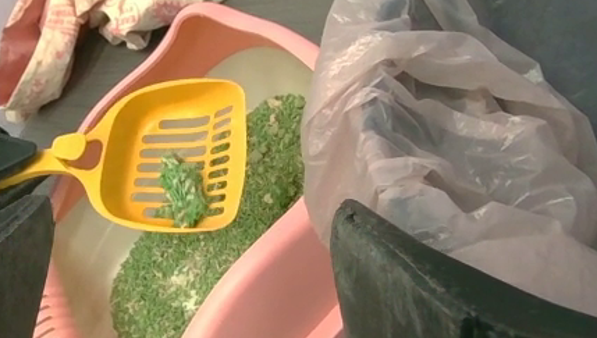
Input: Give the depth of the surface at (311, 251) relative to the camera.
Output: That's 33.2 centimeters.
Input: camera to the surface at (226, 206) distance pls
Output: Roughly 37.3 centimeters.
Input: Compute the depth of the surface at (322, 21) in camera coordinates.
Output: About 63.0 centimeters.
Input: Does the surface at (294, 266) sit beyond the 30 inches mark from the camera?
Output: No.
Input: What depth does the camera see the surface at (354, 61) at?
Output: I'd estimate 18.1 centimeters.
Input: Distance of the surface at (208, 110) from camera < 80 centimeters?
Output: Yes.
